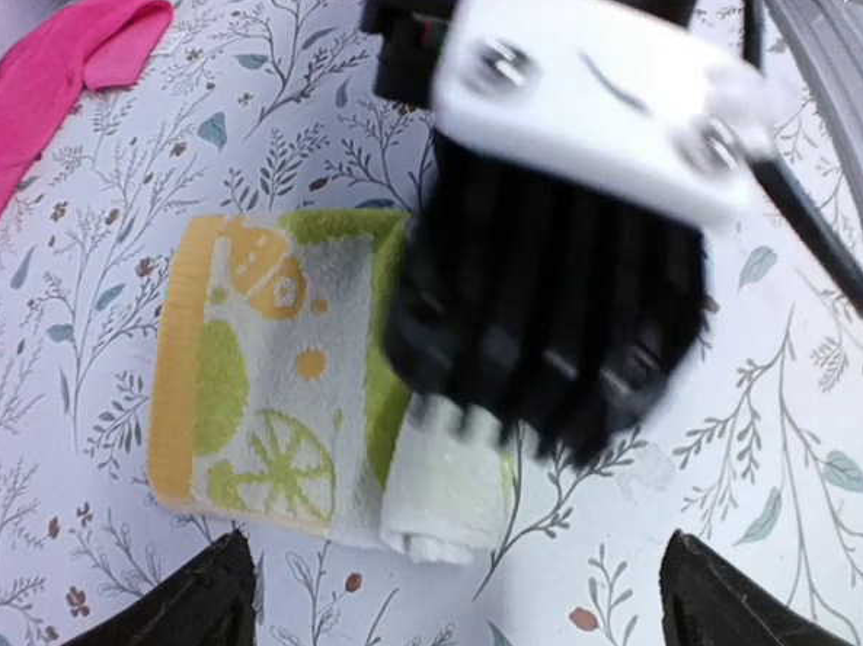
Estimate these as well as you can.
Prompt: How far away along the pointing direction is the lemon-print towel located at [280, 402] from the gripper fingertips? Answer in centimetres. Roughly is fine. Reply in plain English.
Response: About 8 cm along the axis.

Prompt: The lemon-print towel located at [280, 402] is on the left or the right of the end effector? Reply in plain English.
Response: Left!

